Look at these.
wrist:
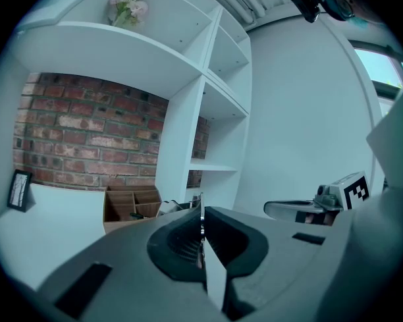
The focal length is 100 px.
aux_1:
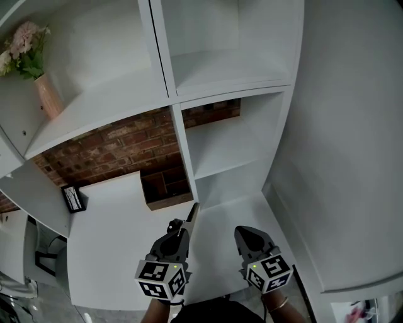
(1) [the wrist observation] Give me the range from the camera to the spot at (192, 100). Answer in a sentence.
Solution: Its depth is about 244 mm.
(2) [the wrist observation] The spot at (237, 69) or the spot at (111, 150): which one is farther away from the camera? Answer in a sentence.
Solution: The spot at (237, 69) is the farther one.
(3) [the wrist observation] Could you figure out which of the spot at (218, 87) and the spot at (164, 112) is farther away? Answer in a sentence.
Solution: The more distant is the spot at (164, 112).
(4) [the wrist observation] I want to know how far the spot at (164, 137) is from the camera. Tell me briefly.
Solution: About 372 mm.
